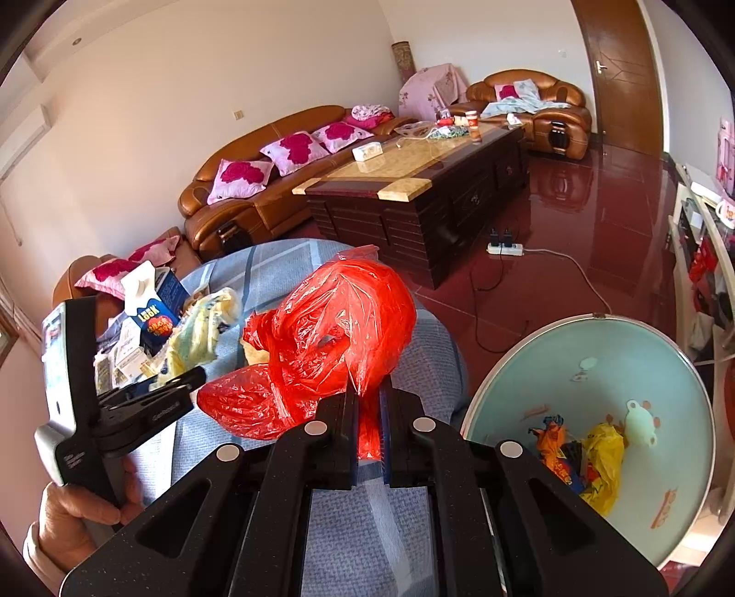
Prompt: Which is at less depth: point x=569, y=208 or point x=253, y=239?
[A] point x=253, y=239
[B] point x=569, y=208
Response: [B] point x=569, y=208

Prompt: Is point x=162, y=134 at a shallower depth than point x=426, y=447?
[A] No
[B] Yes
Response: [A] No

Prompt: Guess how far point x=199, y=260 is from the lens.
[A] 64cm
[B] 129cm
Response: [B] 129cm

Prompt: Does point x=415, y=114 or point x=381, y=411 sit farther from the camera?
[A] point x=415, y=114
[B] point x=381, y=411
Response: [A] point x=415, y=114

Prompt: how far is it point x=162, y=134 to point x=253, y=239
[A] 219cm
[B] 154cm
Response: [B] 154cm

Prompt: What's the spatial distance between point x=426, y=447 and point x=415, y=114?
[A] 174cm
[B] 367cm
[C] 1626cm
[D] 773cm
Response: [B] 367cm

